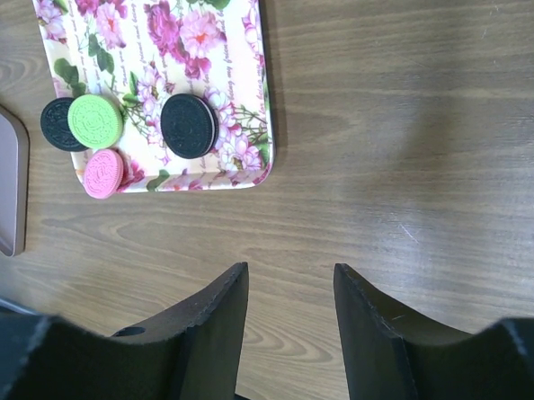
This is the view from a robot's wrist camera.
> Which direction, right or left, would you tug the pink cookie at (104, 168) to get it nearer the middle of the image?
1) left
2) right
2)
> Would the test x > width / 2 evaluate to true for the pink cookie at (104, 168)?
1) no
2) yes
1)
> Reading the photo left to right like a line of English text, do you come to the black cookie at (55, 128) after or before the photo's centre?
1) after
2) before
2)
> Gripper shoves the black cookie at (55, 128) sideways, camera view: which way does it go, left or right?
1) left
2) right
1)
